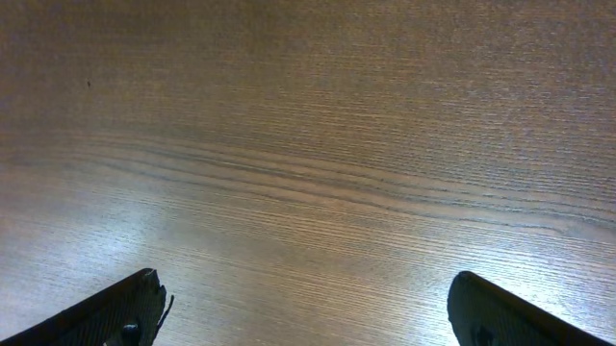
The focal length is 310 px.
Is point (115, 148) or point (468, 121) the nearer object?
point (468, 121)

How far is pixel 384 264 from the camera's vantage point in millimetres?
242

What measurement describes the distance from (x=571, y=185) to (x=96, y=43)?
38.3 cm

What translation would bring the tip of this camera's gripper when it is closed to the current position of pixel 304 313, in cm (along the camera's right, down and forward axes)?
(0.0, 8.7, 17.2)

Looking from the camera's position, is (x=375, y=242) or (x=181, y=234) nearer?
(x=375, y=242)

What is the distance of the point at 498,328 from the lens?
7.3 centimetres

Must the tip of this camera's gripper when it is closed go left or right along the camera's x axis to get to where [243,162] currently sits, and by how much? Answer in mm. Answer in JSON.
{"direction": "left", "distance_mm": 51}

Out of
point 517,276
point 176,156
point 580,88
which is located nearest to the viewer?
point 580,88

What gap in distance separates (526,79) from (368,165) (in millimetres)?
115

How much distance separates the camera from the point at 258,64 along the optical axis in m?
0.239

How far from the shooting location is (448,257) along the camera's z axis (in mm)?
229

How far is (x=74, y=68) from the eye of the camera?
0.282 m

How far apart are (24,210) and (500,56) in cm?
45.8

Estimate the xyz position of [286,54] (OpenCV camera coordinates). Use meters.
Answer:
(-0.014, -0.088, 0.233)

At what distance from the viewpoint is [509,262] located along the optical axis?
0.220 metres

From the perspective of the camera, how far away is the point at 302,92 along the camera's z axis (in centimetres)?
23.5

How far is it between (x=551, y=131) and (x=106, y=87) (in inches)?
13.74

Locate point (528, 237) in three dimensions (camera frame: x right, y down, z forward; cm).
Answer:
(15.4, 4.6, 21.4)

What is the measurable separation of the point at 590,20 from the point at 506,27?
44mm

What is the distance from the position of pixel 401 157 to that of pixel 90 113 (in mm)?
278

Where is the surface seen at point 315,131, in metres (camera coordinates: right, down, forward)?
(0.008, -0.031, 0.238)

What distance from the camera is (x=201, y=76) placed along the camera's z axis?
253mm

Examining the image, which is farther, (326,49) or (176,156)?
(176,156)

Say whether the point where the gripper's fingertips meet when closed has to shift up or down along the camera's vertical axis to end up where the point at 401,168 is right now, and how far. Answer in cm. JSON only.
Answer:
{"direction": "up", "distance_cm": 3.7}

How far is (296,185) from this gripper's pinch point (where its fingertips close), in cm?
15.6

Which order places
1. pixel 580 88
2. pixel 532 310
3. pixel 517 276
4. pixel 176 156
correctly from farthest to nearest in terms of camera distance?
1. pixel 176 156
2. pixel 517 276
3. pixel 580 88
4. pixel 532 310

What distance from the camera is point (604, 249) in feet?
0.668
